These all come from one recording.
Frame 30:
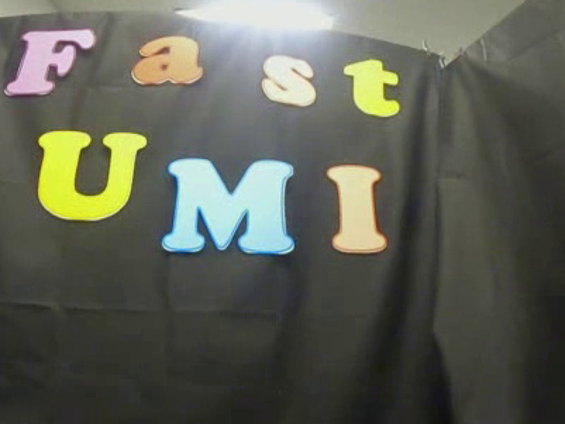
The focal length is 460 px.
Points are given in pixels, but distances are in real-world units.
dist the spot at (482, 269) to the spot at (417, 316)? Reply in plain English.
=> 9.0 inches or so.
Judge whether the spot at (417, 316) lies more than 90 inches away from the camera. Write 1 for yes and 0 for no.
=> 0
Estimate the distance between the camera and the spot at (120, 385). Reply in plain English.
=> Looks like 40.4 inches.
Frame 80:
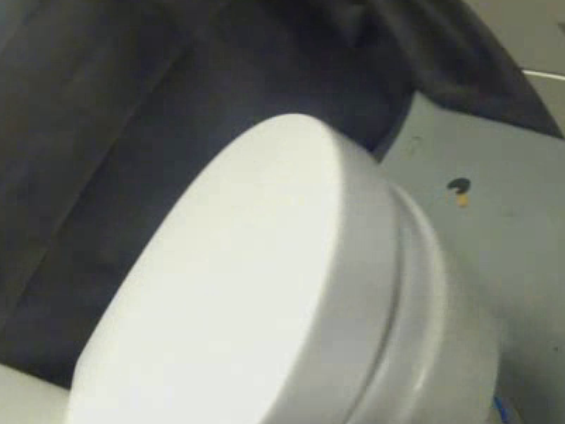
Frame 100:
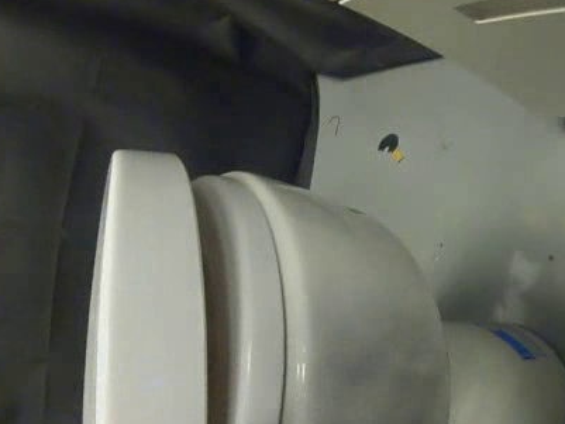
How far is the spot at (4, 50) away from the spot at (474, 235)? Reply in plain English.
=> Close to 41.2 inches.
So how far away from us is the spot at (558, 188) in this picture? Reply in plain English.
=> The depth is 18.6 inches.
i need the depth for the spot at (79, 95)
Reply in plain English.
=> Estimated at 37.1 inches.
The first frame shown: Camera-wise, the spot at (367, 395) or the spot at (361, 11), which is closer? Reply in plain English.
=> The spot at (367, 395).
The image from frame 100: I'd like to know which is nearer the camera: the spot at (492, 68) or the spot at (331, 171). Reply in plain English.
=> Pretty sure it's the spot at (492, 68).
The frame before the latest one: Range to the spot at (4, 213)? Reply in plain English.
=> Close to 36.0 inches.
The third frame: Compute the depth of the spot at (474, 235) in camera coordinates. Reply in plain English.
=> Maybe 22.9 inches.
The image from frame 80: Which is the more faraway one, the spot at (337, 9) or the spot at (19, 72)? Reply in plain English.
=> I'd go with the spot at (337, 9).
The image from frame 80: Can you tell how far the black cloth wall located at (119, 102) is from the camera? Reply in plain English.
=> Depth: 36.9 inches.
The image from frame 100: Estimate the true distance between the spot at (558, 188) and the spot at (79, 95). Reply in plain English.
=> Around 36.7 inches, point to point.
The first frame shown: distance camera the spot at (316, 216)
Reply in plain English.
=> Depth: 50.4 inches.
